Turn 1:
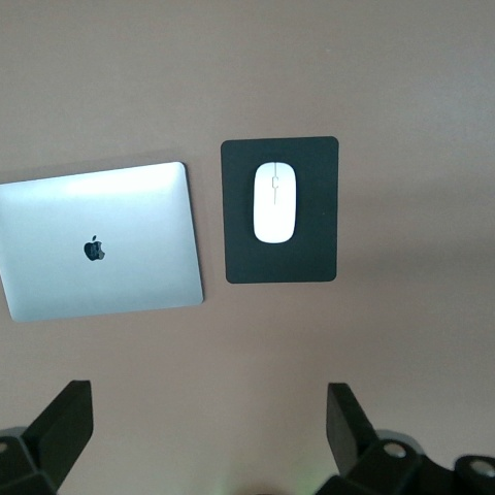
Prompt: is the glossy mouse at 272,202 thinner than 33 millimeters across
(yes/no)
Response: No.

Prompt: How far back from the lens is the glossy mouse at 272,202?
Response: 549 millimeters.

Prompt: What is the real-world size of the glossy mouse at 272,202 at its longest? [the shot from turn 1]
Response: 111 millimeters.

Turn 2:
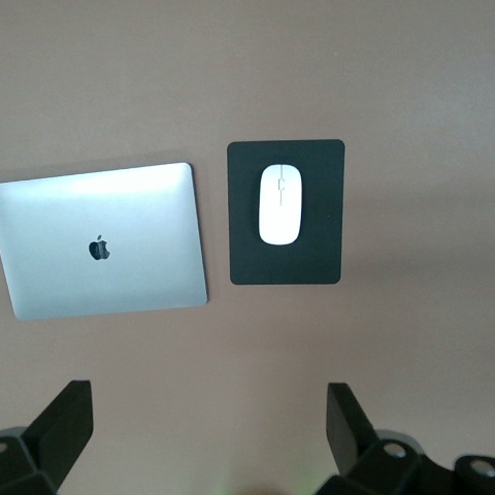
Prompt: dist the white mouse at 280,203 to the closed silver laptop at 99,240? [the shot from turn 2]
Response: 268 millimeters.

